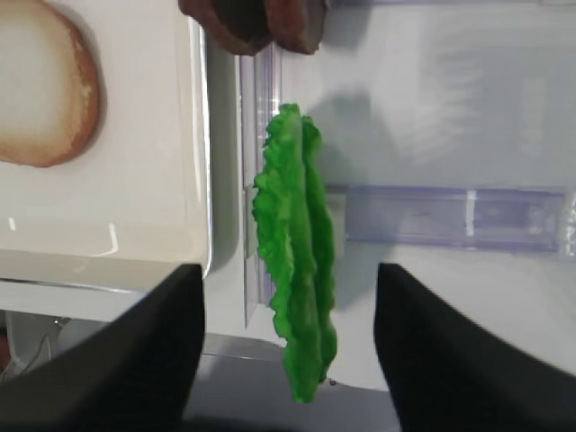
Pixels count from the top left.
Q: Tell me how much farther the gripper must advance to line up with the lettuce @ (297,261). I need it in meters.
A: 0.040 m
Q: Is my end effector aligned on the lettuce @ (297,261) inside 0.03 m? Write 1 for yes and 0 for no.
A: 1
